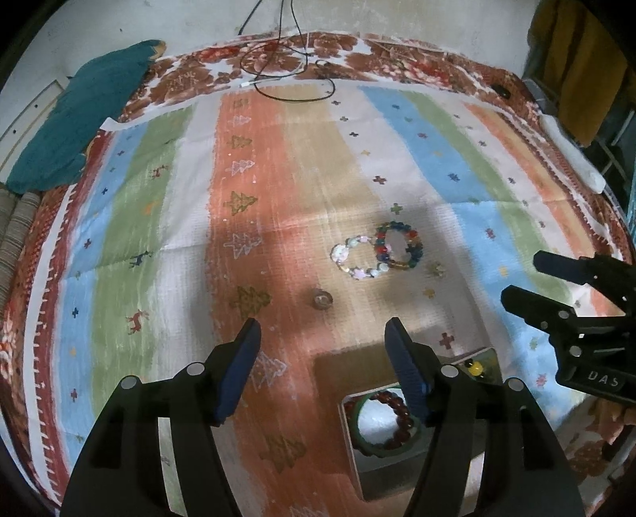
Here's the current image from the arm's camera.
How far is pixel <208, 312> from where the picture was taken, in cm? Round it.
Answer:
Maybe 22 centimetres.
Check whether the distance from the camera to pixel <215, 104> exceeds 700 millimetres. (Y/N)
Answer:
N
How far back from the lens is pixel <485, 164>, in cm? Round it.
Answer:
About 38 centimetres.
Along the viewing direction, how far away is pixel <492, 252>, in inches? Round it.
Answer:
I'd estimate 11 inches.
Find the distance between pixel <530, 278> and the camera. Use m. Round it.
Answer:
0.27 metres or so.
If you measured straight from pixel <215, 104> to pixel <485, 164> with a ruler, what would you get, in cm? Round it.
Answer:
That's roughly 57 centimetres.
